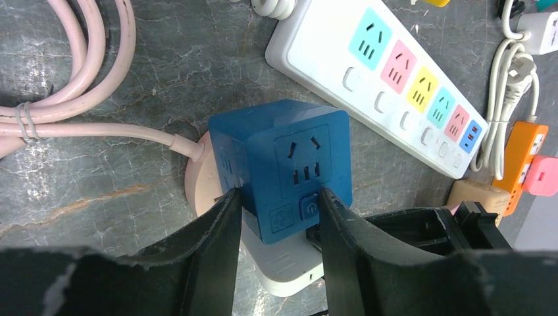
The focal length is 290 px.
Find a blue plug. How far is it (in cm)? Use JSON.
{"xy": [281, 141], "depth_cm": 13.0}
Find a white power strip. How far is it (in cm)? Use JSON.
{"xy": [343, 47], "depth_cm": 19.9}
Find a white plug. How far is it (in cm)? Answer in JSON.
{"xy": [537, 24], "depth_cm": 34.8}
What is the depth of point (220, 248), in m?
0.093
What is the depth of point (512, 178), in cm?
45.7
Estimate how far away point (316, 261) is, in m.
0.168
